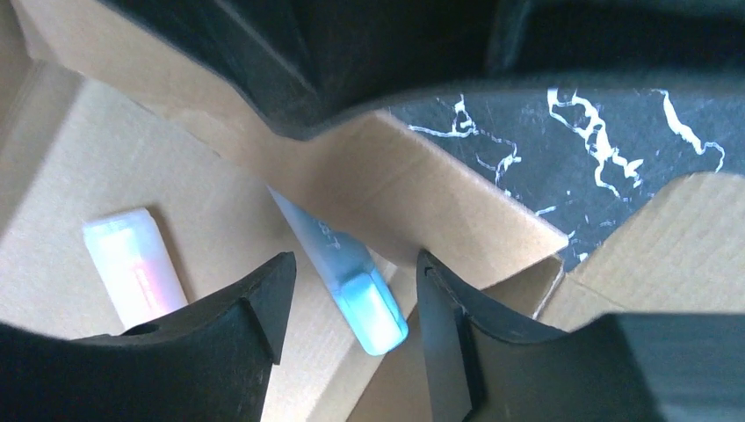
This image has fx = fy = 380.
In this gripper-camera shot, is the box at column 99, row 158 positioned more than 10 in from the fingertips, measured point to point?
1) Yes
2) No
2) No
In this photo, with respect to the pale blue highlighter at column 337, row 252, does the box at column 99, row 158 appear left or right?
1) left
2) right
1) left
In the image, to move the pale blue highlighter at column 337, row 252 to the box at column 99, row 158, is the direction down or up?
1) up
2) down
1) up
